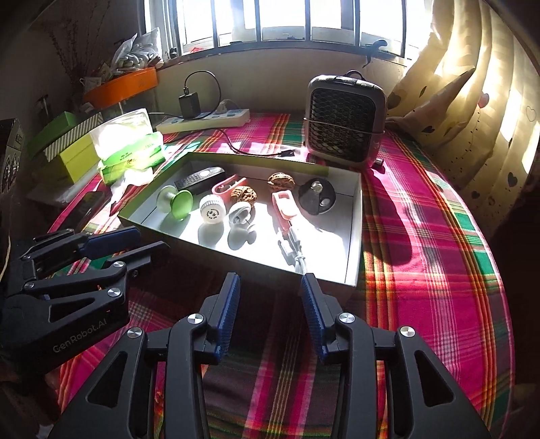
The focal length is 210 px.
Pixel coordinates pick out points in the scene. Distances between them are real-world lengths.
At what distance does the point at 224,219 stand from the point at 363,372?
0.646ft

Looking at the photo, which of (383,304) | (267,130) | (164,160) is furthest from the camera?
(267,130)

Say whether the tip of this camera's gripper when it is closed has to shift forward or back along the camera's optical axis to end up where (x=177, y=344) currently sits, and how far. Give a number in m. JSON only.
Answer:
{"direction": "back", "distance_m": 0.072}

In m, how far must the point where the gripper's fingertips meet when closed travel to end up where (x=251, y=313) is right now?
0.041

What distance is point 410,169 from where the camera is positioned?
11.64 inches

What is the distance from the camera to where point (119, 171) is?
0.961 feet

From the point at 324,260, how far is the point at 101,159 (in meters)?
0.420

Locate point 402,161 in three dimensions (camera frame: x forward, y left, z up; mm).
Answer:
(316, -252, 122)

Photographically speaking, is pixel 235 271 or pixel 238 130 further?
pixel 238 130

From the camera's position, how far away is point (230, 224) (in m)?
0.216

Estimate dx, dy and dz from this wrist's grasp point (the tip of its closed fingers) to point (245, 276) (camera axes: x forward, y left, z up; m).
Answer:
(0.032, 0.019, -0.003)

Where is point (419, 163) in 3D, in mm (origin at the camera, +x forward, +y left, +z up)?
(315, -296, 124)

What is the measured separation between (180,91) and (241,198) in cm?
60.6

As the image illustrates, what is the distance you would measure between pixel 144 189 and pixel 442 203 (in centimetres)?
41.2

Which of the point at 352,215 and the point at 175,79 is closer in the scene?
the point at 352,215

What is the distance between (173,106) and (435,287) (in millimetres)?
824

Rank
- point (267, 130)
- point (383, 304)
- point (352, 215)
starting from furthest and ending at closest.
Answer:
point (267, 130) > point (352, 215) > point (383, 304)

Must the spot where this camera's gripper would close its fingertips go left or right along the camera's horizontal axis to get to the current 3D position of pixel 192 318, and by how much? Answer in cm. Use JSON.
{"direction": "left", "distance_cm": 3.1}

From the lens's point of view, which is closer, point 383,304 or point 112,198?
point 383,304

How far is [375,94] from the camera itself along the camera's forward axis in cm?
19.7

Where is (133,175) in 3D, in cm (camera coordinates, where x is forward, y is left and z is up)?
(28.5, 22.3, 8.5)

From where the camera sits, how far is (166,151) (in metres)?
0.376

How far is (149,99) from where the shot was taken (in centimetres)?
53.6

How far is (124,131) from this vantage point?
0.290 metres

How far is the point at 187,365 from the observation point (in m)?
0.049

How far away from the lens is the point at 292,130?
0.410m

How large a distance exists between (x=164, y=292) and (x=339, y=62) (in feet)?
2.061
